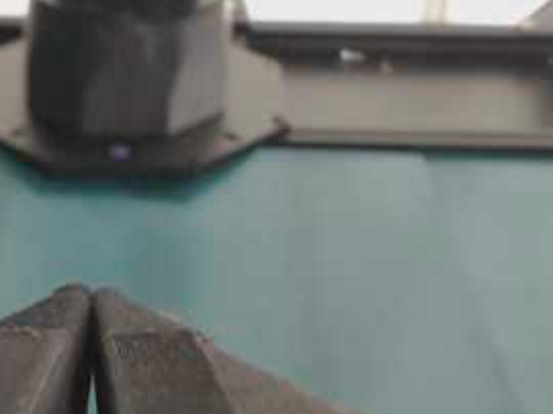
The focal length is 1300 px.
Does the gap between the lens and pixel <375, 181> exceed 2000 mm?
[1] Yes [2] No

2

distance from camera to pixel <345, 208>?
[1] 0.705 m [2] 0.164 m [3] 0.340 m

1

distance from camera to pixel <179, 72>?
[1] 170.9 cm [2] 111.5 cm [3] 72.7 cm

3

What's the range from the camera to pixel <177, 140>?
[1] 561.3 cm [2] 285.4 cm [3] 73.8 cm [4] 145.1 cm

3

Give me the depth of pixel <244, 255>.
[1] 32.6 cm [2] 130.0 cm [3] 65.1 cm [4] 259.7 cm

3

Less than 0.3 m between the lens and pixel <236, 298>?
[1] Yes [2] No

2

